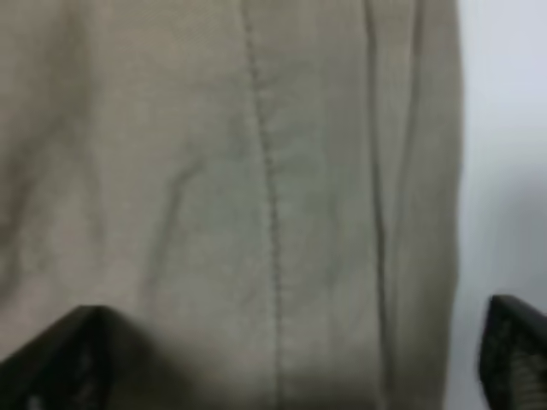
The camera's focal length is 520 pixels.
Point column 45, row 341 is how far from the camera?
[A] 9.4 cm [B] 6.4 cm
A
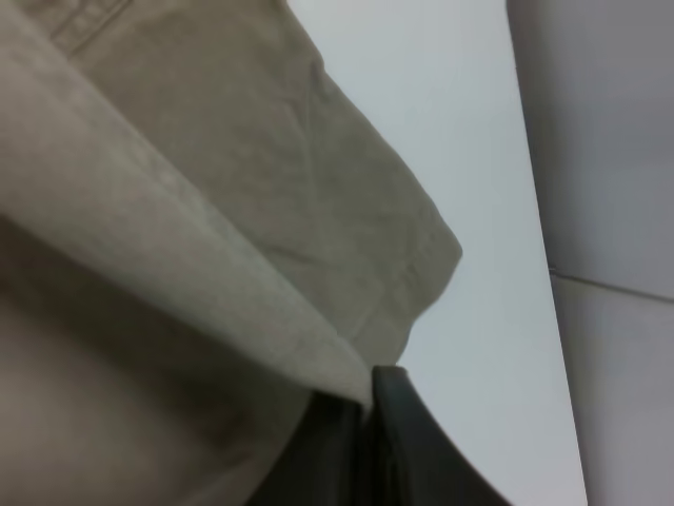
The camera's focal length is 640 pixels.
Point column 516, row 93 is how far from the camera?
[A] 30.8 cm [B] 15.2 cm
A
